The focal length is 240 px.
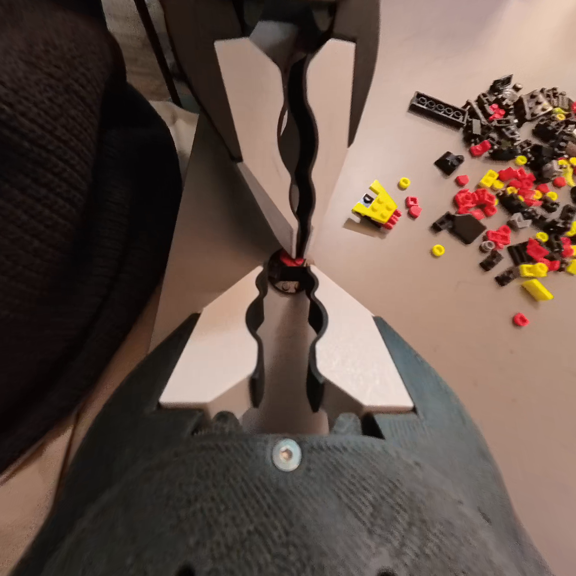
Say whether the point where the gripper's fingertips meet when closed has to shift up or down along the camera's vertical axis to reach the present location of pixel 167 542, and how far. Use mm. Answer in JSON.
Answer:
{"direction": "down", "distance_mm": 56}

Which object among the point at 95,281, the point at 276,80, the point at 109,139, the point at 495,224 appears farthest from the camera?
the point at 495,224

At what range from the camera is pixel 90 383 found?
14.7cm

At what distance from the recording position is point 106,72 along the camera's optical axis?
0.432ft

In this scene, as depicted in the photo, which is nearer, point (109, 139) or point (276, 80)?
point (276, 80)

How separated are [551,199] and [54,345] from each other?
0.348m

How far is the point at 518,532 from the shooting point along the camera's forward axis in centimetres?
4.4

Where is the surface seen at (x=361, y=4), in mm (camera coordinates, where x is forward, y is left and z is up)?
(102, -31, 119)

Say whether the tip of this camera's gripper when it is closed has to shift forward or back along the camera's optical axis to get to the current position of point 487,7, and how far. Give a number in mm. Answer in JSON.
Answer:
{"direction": "forward", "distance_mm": 104}

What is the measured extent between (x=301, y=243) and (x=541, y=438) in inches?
7.48

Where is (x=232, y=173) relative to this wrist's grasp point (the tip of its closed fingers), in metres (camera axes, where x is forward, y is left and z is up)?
(0.025, 0.041, 0.070)

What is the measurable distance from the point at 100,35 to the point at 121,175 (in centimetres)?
6.9

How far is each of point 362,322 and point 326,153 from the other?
0.285ft

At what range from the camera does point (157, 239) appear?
0.165 meters

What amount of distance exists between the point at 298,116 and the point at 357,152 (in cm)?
9.2

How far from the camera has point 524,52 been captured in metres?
0.243

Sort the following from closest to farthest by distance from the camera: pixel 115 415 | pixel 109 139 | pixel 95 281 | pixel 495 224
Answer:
1. pixel 115 415
2. pixel 95 281
3. pixel 109 139
4. pixel 495 224

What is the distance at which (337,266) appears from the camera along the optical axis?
16.6 cm

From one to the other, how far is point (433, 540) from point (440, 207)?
0.203m

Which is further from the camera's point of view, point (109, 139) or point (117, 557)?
point (109, 139)

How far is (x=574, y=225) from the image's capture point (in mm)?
188

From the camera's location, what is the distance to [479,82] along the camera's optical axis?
0.226 metres

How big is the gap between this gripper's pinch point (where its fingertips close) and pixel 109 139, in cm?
14.3

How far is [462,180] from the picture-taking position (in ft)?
0.624

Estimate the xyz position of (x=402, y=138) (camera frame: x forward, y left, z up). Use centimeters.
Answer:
(20.1, -9.5, 12.4)

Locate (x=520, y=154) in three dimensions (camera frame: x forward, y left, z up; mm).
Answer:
(205, -197, 113)

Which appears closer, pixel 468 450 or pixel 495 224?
pixel 468 450
